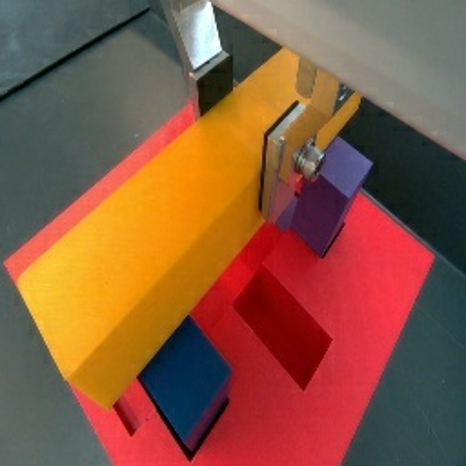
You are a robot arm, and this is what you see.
**Question:** Consider the blue block @ (188, 379). Is the purple block @ (323, 208) to its right or its left in the image?
**Answer:** Right

**Question:** Measured from the camera, is the purple block @ (323, 208) closer or farther than the blue block @ (188, 379)?
**Answer:** Farther

**Question:** Does the purple block @ (323, 208) have a width larger than 10 millimeters? Answer yes or no.
**Answer:** Yes

**Question:** Up or down in the image: which way must the purple block @ (323, 208) move to reach the blue block @ (188, 379)?
**Answer:** Down

